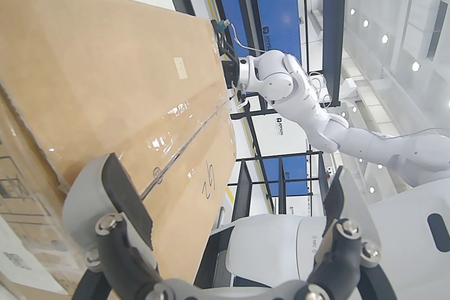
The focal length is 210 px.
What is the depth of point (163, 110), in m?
0.175
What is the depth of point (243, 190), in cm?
176.9
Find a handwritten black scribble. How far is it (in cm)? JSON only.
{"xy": [210, 183], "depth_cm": 26.8}
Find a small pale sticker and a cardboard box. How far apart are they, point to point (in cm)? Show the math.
Small pale sticker: at (180, 68), depth ~ 20.8 cm
Cardboard box: at (79, 71), depth ~ 10.2 cm
Difference in the image plane ~ 5.3 cm
Depth difference = 20.8 - 10.2 = 10.6 cm
Total distance = sqrt(difference in the image plane**2 + depth difference**2) = sqrt(5.3**2 + 10.6**2) = 11.9 cm
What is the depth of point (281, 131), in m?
3.743
